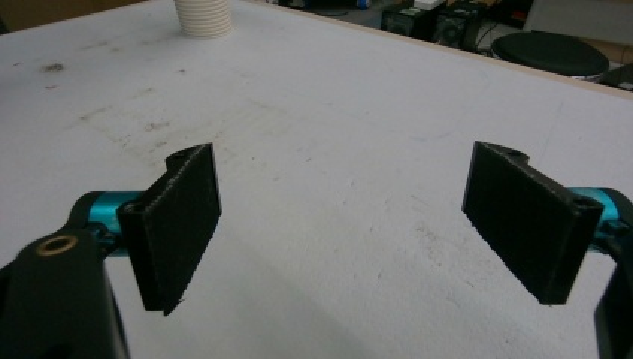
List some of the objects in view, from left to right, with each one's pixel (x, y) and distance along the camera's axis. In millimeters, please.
- black speaker: [403, 20]; 1450 mm
- black speaker: [457, 26]; 1502 mm
- black round stool: [560, 54]; 942 mm

